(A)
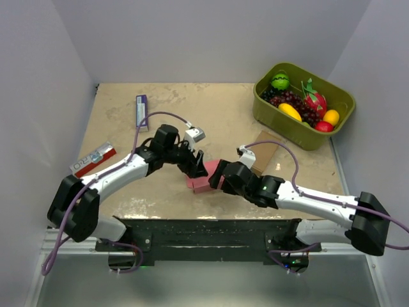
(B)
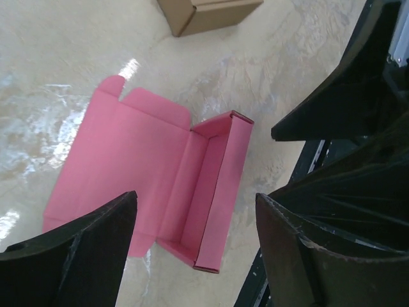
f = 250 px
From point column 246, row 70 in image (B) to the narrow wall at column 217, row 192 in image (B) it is 0.191 m.
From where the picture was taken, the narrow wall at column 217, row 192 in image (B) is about 0.194 m away.
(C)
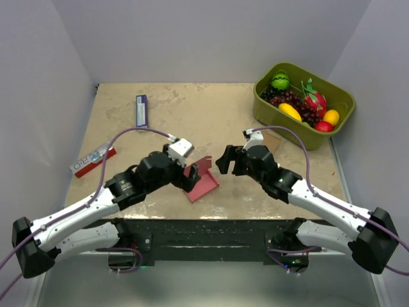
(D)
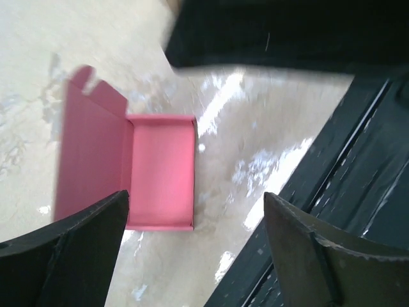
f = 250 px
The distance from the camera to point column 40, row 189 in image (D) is 0.303 m.
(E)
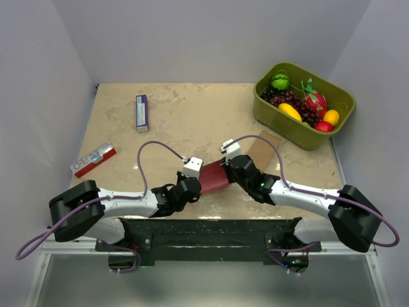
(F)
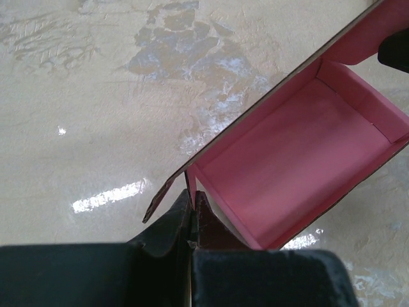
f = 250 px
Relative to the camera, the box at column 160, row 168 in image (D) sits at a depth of 0.305 m.
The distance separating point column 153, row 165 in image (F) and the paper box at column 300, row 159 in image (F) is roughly 0.114 m.
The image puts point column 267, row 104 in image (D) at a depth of 0.315 m.
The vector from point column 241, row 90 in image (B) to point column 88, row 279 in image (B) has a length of 0.273 m.
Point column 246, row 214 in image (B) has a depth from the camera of 0.302 m.
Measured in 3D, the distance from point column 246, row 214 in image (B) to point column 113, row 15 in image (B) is 0.262 m.
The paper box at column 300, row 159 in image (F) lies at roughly 0.189 m from the camera.
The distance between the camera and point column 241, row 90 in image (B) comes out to 0.314 m.
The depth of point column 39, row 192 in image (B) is 0.211 m.
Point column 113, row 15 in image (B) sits 0.250 m from the camera.
